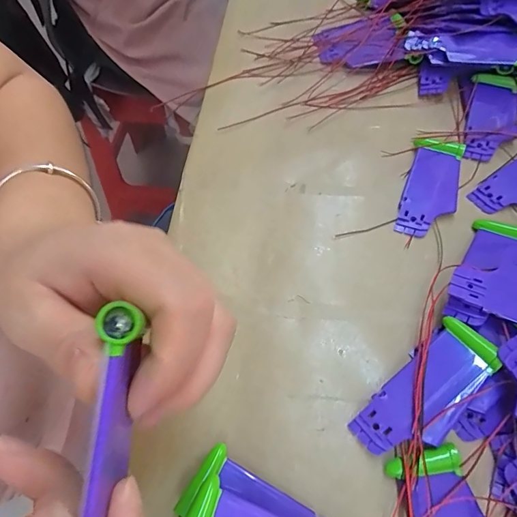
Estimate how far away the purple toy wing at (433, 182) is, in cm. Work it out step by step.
Edge pixels: (439, 140), (420, 237)
Physical size ≈ 7.5 cm
Size in pixels = √((439 - 420)² + (237 - 140)²) = 99 px
Focal length ≈ 400 px
Depth = focal length × physical size / size in pixels = 400 × 7.5 / 99 = 30.3 cm
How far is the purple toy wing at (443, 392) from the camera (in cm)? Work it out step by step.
Edge pixels: (482, 336), (375, 454)
Physical size ≈ 8.9 cm
Size in pixels = √((482 - 375)² + (454 - 336)²) = 159 px
Depth = focal length × physical size / size in pixels = 400 × 8.9 / 159 = 22.4 cm
